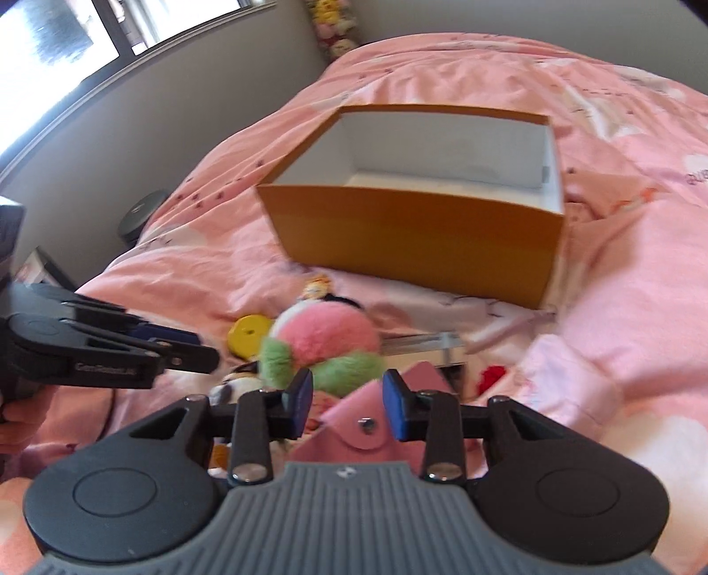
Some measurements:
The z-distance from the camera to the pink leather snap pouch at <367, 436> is 7 inches.
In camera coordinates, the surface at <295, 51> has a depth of 64 inches.
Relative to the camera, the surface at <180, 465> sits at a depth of 2 inches.
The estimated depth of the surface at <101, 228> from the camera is 41 inches.
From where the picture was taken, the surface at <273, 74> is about 61 inches away.
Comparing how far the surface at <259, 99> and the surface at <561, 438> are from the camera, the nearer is the surface at <561, 438>.
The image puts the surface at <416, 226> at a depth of 11 inches.
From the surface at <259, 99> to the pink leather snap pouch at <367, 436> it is 73 inches.
